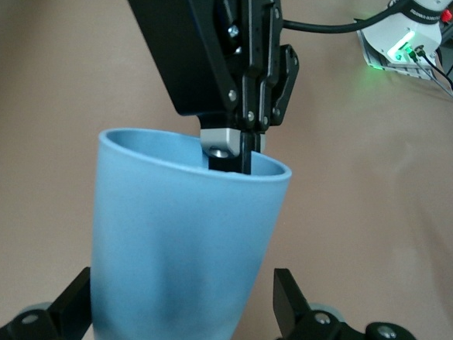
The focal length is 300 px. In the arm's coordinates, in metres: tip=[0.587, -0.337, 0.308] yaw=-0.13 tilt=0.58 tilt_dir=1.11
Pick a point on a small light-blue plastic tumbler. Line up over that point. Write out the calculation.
Small light-blue plastic tumbler: pixel (183, 228)
Where the gripper would land: (188, 274)
Offset right in the picture ≈ -0.010 m
Offset up in the picture ≈ 0.011 m
Picture right, in the arm's axes = (cos(yaw), sin(yaw)) = (cos(-0.13), sin(-0.13)) = (0.992, -0.130)
Picture up, in the arm's axes = (-sin(yaw), cos(yaw)) = (0.130, 0.992)
Move = offset right × picture right + offset up × picture up = -0.010 × (0.992, -0.130) + 0.011 × (0.130, 0.992) = (-0.008, 0.012) m
Target = tip + move = (0.587, -0.337) + (-0.008, 0.012) = (0.579, -0.325) m
Distance to move = √((-0.008)² + 0.012²) = 0.014 m
Lined up before the move (within 0.02 m)? 0.014 < 0.02, so yes
